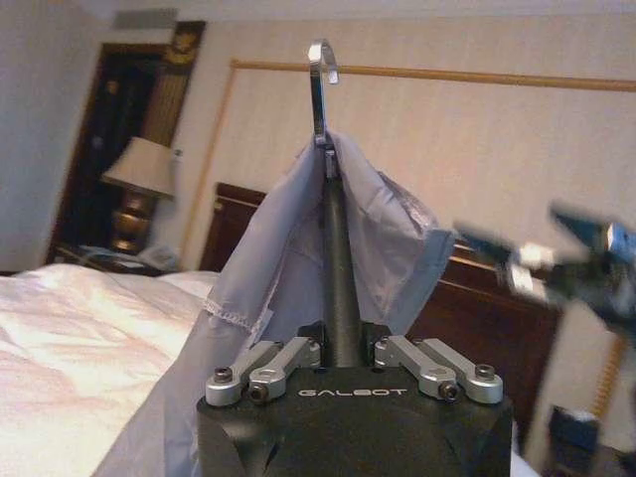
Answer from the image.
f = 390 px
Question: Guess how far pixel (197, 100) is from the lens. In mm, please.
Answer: 2700 mm

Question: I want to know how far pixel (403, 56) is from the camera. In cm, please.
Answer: 205.2 cm

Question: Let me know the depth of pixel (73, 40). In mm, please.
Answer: 3140 mm

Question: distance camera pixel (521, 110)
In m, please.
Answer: 1.770 m

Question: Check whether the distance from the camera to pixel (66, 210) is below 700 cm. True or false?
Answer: true

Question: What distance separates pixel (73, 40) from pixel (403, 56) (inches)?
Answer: 108.4 in

